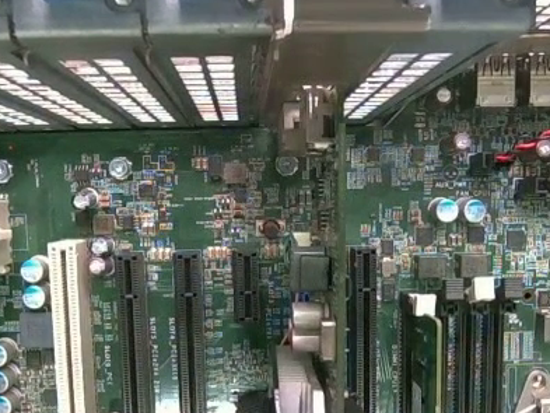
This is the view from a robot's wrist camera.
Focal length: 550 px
Question: Between the surface at (x=123, y=255) and the surface at (x=205, y=105), which is nearer the lens? Tell me briefly.
Answer: The surface at (x=205, y=105) sits closer.

Question: How do the surface at (x=473, y=34) and the green motherboard near (x=185, y=191) compare, which is closer to the camera? Tell me briefly.
Answer: The surface at (x=473, y=34) sits closer.

Question: Compute the depth of the surface at (x=230, y=160) in camera coordinates. Tell me briefly.
Answer: Close to 19.7 centimeters.

Question: Is the surface at (x=3, y=167) less than 30 centimeters away from where the picture was taken? Write 1 for yes and 0 for no.
Answer: 1

Question: Distance of the surface at (x=81, y=381) from the lens? Tell me briefly.
Answer: Estimated at 18.3 centimeters.

